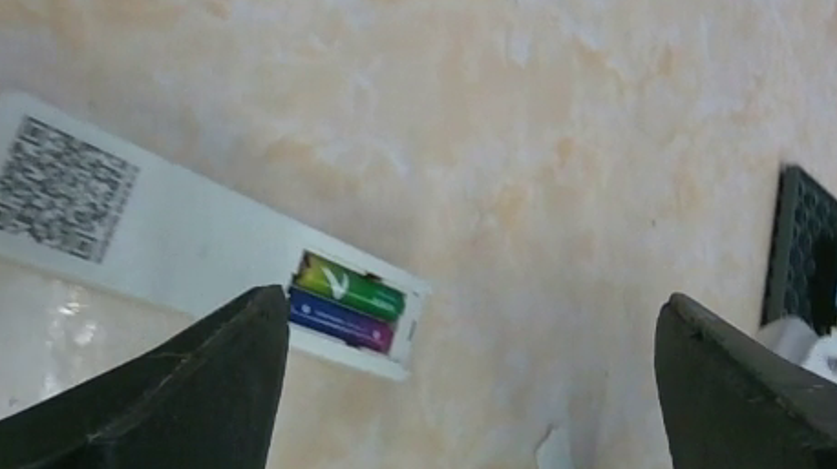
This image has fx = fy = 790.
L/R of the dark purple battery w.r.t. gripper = left
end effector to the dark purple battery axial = 4.7 cm
